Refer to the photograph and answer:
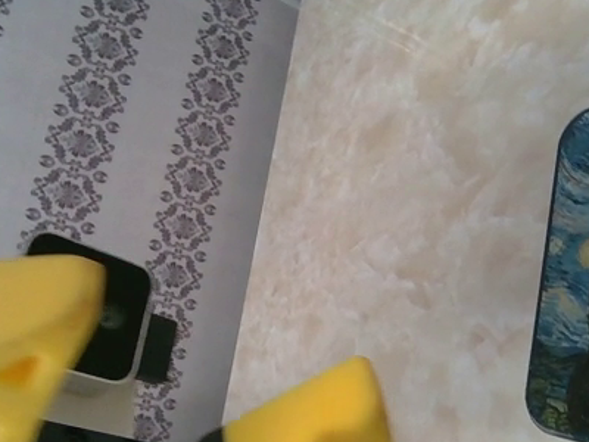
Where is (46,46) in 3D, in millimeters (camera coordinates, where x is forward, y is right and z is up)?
(666, -269, 189)

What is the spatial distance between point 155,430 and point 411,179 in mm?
429

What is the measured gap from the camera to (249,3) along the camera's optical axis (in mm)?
793

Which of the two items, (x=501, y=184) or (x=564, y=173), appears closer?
(x=564, y=173)

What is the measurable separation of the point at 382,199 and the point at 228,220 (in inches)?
12.01

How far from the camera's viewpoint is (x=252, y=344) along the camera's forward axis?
62.0 centimetres

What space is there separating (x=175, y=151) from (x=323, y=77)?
0.204m

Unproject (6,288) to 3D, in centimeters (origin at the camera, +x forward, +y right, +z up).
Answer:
(8.9, -4.3, -1.0)

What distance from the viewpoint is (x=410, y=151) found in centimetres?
45.9

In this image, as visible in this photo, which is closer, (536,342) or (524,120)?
(536,342)

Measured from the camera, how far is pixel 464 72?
1.396ft

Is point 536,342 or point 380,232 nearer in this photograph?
point 536,342

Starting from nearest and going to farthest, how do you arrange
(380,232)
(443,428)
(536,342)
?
(536,342)
(443,428)
(380,232)

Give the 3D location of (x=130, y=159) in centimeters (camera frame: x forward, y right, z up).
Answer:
(69.4, -18.9, 6.9)

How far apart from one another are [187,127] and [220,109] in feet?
0.166

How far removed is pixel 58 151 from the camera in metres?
0.658

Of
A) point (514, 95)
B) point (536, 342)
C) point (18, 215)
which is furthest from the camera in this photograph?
point (18, 215)

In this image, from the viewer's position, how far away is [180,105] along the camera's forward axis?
732 millimetres

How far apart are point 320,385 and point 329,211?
42.4 centimetres

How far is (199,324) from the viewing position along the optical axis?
0.702 metres

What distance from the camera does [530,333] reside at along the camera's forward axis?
1.012ft

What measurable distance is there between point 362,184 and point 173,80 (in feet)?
1.093

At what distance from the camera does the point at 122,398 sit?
0.176 metres
